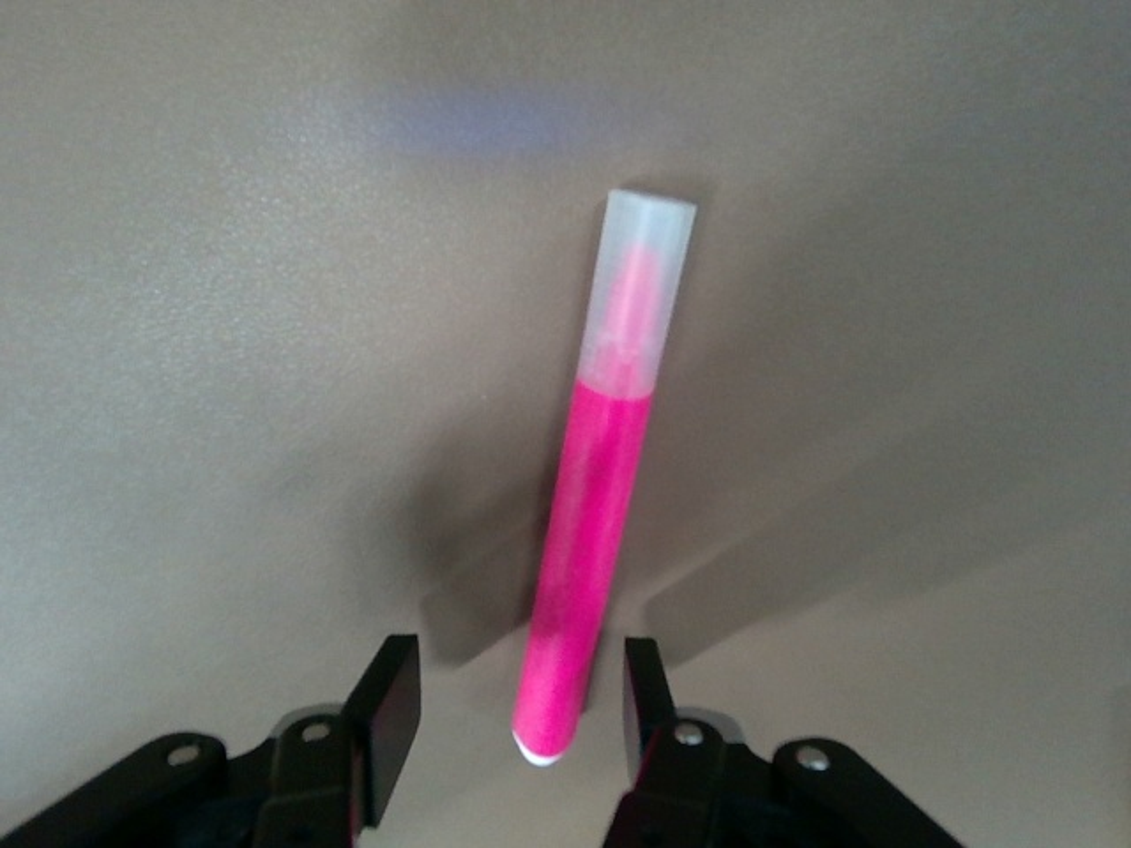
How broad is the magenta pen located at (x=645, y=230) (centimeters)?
1.5 cm.
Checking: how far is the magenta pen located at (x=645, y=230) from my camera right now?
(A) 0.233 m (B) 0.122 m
B
